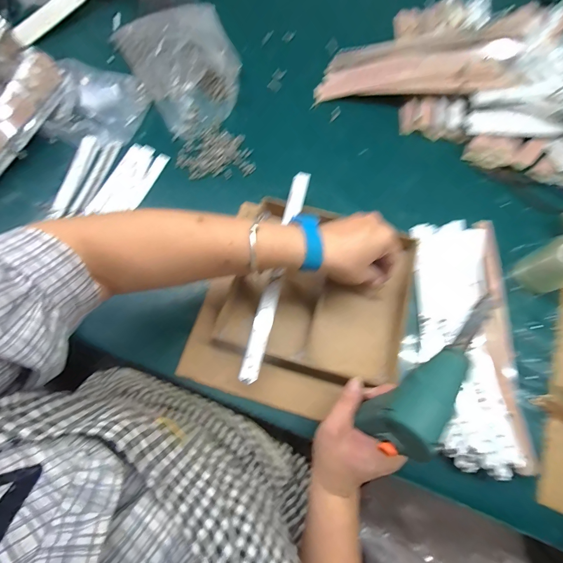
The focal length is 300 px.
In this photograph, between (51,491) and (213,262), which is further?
(213,262)

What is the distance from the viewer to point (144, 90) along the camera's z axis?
51.9 centimetres

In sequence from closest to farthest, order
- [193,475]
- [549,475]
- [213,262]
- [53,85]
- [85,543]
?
[85,543] → [193,475] → [213,262] → [549,475] → [53,85]

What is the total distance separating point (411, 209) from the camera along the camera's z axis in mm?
450

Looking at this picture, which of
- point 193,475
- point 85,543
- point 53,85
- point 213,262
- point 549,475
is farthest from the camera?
point 53,85

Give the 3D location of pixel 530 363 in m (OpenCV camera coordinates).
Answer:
(0.314, 0.104, 0.379)

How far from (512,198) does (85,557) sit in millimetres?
613

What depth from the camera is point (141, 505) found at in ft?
0.604

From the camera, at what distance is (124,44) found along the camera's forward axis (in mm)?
540

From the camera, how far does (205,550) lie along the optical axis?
18.4 centimetres

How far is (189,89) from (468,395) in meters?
0.615

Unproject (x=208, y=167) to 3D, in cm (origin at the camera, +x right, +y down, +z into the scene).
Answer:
(-11.5, -18.0, 47.6)

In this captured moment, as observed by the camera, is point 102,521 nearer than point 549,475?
Yes

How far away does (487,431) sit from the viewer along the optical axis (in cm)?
32.3

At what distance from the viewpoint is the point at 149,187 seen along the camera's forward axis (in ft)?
1.538

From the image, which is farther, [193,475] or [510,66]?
[510,66]

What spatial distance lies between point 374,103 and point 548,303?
1.364 ft

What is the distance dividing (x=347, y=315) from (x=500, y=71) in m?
0.459

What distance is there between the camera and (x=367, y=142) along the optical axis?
0.497 metres

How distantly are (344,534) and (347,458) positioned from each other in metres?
0.076

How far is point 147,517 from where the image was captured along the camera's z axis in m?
0.183

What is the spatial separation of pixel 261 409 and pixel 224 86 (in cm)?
52.6

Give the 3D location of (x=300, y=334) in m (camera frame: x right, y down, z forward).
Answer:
(0.025, 0.068, 0.390)
